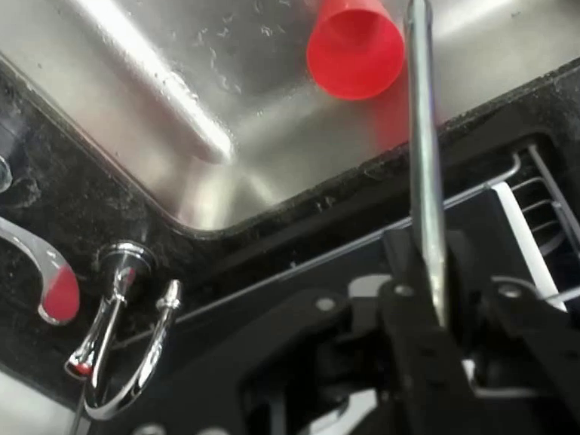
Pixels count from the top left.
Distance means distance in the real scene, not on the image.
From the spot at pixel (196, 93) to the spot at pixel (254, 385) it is 479 mm.
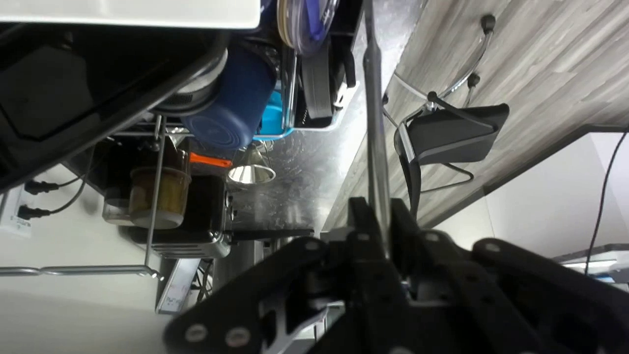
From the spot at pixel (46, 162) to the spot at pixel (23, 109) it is 65 mm.
